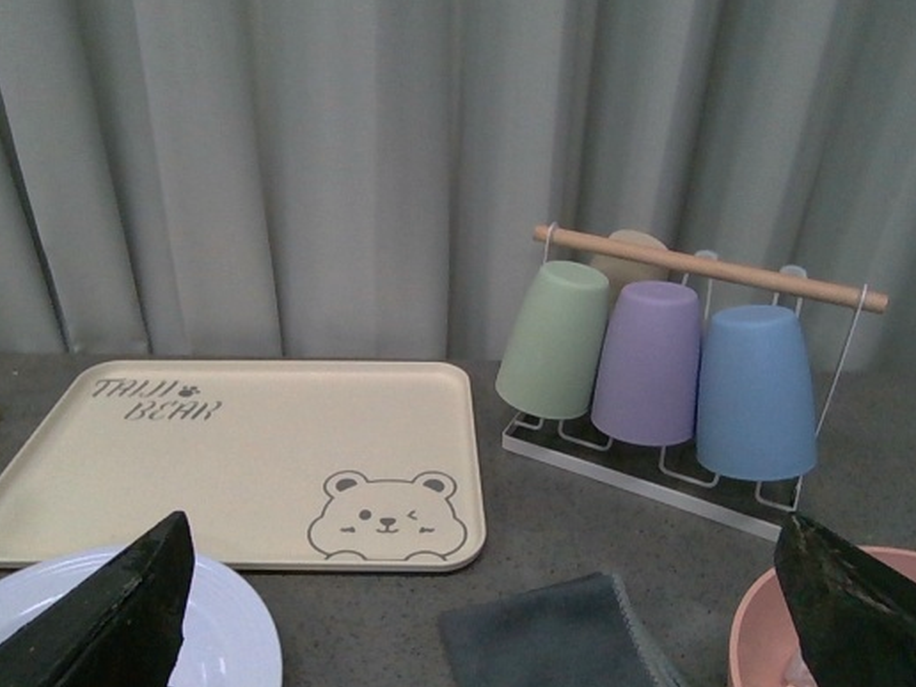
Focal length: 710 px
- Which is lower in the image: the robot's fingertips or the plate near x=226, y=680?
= the plate near x=226, y=680
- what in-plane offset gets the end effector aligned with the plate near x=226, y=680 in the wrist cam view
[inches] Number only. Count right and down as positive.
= (-4.4, 10.8)
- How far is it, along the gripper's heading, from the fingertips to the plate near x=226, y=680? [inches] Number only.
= 6.9
